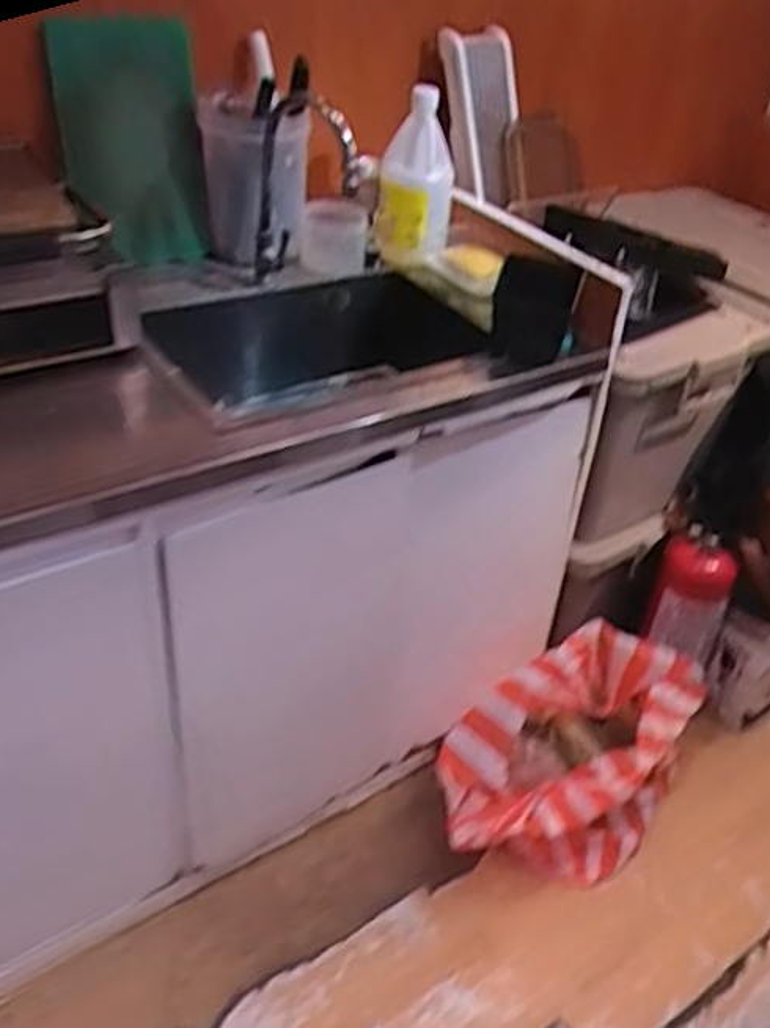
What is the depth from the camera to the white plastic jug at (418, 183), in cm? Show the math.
Opposite edges: (423, 83), (403, 263)
True size parallel to the image plane: about 29.8 cm
Size in the image = sqrt((423 - 403)^2 + (263 - 83)^2) = 181 px
Focal length: about 910 px
Depth = focal length * true size / size in the image = 910 * 29.8 / 181 = 149.8 cm
